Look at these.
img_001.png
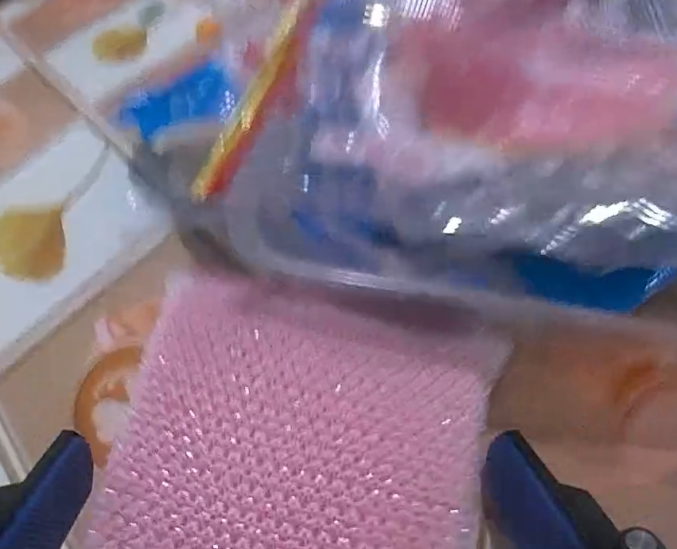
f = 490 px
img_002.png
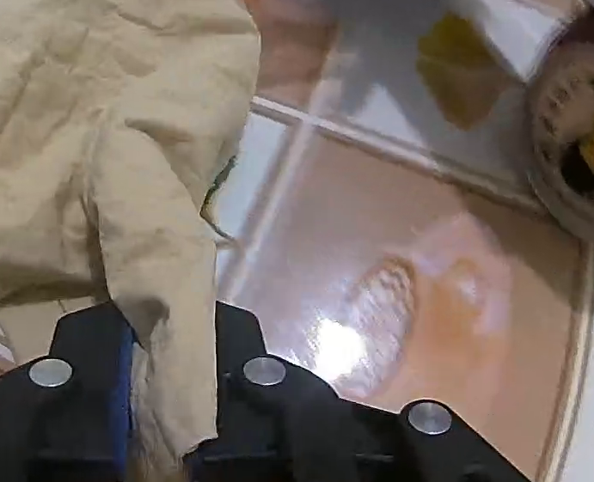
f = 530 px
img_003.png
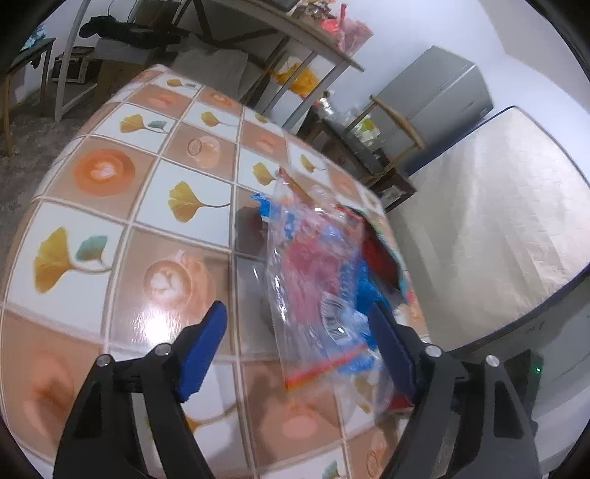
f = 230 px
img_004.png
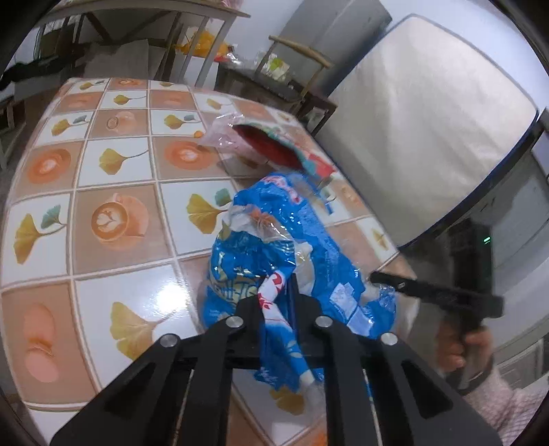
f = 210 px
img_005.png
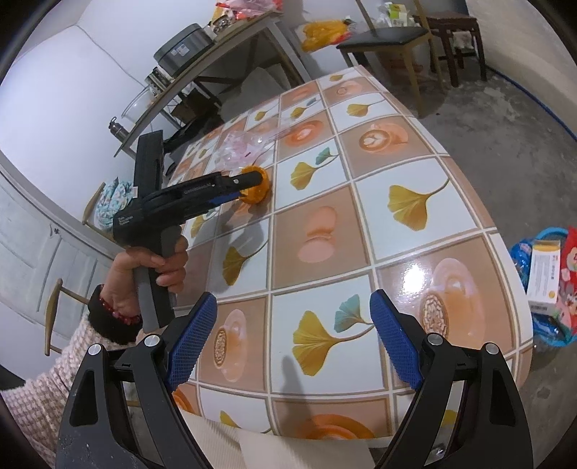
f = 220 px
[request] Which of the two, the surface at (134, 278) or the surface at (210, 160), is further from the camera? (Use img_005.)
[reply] Between the surface at (134, 278) and the surface at (210, 160), the object deeper in the scene is the surface at (210, 160).
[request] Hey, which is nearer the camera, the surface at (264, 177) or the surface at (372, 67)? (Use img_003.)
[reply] When the surface at (264, 177) and the surface at (372, 67) are compared by distance to the camera, the closer is the surface at (264, 177).
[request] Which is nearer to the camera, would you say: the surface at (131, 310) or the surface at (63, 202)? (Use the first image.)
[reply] Comparing the surface at (131, 310) and the surface at (63, 202), the smaller distance from the camera belongs to the surface at (131, 310).
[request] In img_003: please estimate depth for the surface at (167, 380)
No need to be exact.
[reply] The distance from the camera to the surface at (167, 380) is 58 mm.
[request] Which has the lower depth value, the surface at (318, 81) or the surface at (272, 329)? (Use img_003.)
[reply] In the comparison between the surface at (318, 81) and the surface at (272, 329), the closer to the camera is the surface at (272, 329).
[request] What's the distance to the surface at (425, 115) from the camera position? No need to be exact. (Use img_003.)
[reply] From the lens, the surface at (425, 115) is about 1435 mm away.
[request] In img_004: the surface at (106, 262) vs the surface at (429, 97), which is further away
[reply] Given the surface at (106, 262) and the surface at (429, 97), the farther one from the lens is the surface at (429, 97).
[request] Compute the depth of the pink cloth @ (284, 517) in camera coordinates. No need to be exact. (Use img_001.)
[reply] The distance between the camera and the pink cloth @ (284, 517) comes out to 106 mm.
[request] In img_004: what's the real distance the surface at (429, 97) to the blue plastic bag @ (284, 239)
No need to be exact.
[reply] Measured point to point, the surface at (429, 97) and the blue plastic bag @ (284, 239) are 1886 mm apart.
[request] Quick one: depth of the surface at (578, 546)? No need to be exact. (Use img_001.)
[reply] The surface at (578, 546) is at a depth of 68 mm.
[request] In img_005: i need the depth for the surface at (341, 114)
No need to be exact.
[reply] The estimated depth of the surface at (341, 114) from the camera is 302 mm.
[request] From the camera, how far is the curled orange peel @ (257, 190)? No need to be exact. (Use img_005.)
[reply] Along the camera's viewing axis, the curled orange peel @ (257, 190) is 281 mm out.
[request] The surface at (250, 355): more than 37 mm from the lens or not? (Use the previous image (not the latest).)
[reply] Yes.
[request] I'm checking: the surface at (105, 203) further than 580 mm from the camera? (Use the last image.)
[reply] Yes.
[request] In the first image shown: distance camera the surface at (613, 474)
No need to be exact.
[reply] Relative to the camera, the surface at (613, 474) sits at a depth of 120 mm.
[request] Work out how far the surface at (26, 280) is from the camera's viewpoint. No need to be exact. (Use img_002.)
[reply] The distance between the lens and the surface at (26, 280) is 123 mm.
